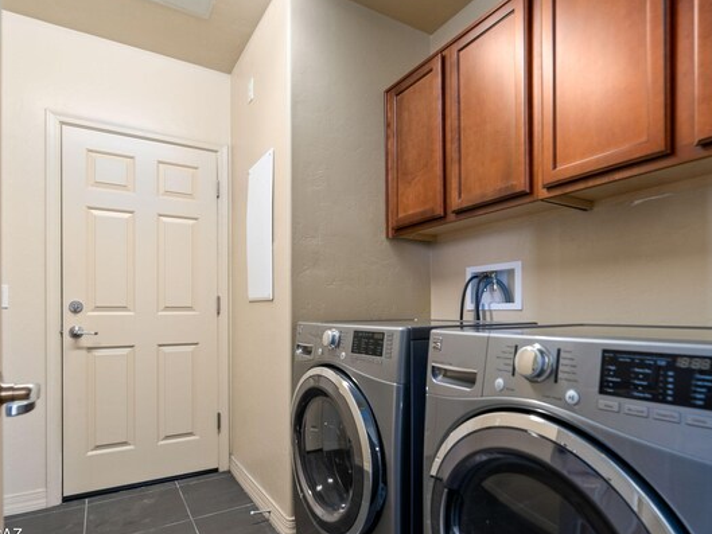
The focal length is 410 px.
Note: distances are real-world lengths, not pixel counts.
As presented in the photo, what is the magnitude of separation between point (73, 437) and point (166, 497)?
58 centimetres

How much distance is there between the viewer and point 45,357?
2.01 meters

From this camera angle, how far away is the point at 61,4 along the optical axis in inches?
78.2

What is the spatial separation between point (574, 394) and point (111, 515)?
2.18 meters

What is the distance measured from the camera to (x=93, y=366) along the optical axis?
2.13 meters

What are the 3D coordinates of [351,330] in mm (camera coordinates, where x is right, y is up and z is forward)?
(-16, -215, 1374)

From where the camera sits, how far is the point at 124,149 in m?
2.27

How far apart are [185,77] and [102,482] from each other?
94.2 inches

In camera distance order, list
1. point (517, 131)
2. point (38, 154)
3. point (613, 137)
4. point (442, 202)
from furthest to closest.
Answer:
point (38, 154), point (442, 202), point (517, 131), point (613, 137)

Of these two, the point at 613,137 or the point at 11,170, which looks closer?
the point at 613,137

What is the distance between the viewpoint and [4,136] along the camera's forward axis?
1948 mm

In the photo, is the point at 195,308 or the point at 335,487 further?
the point at 195,308

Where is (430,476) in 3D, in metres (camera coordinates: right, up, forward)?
(0.18, -0.50, 0.98)

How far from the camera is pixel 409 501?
1156 mm

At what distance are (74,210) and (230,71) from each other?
50.5 inches

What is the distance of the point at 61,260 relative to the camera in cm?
207

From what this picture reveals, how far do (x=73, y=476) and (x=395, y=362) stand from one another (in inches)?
78.3

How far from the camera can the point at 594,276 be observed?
153cm

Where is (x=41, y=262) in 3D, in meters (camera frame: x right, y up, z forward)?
(-1.63, 0.02, 2.02)

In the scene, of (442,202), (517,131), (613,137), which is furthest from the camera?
(442,202)

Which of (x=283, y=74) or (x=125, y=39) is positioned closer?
(x=283, y=74)

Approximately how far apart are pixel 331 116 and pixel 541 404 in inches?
61.9

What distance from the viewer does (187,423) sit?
2358 millimetres
